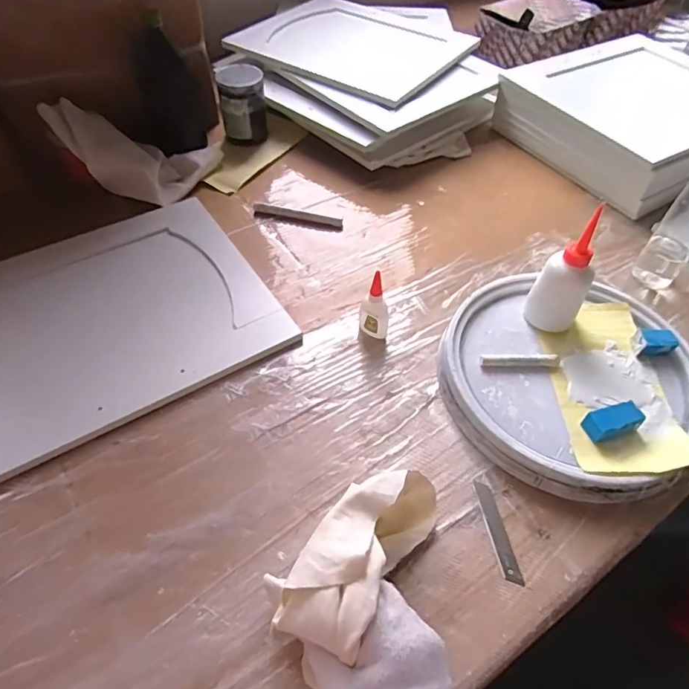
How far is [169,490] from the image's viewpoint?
513 millimetres

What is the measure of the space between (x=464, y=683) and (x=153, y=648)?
262mm

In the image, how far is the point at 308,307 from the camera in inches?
26.71

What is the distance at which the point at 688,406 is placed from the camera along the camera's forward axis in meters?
0.564

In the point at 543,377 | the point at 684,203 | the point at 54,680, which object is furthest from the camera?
the point at 684,203

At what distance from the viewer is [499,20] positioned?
3.524ft

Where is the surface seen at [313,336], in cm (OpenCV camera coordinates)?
(-4.0, -1.0, 64.4)

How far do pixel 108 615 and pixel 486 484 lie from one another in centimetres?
37.6

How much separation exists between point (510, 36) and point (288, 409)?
0.969 meters

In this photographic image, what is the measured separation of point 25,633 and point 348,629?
0.291 metres

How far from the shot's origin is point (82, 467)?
52.6 centimetres

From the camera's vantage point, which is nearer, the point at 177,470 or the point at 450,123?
the point at 177,470

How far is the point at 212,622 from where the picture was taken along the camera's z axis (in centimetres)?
43.9

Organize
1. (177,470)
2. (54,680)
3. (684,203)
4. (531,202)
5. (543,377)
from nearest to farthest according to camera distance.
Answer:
(54,680)
(177,470)
(543,377)
(684,203)
(531,202)

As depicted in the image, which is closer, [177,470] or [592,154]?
[177,470]

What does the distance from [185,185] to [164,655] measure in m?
0.668

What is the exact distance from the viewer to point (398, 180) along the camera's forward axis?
86.6 cm

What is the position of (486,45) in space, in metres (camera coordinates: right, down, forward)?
(0.313, -0.658, 1.106)

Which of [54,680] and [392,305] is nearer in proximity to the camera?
[54,680]

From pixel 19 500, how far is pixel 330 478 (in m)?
0.311

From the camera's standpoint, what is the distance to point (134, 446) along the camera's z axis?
1.783ft

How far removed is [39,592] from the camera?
451 mm

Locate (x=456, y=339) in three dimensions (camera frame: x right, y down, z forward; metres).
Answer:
(0.136, -0.006, 0.610)
